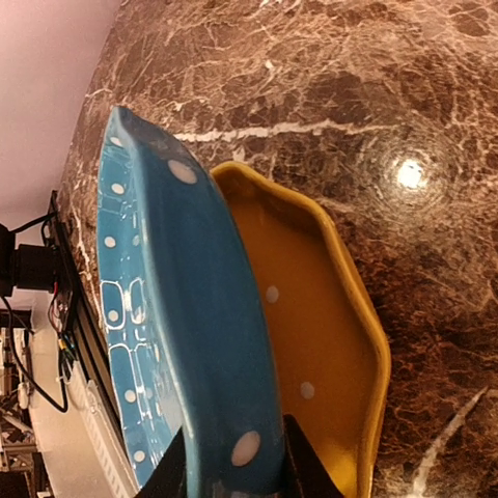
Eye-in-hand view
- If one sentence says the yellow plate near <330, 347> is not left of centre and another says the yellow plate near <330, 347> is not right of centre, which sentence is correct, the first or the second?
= the first
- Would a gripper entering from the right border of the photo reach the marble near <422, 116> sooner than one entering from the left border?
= yes
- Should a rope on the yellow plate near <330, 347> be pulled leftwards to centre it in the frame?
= yes
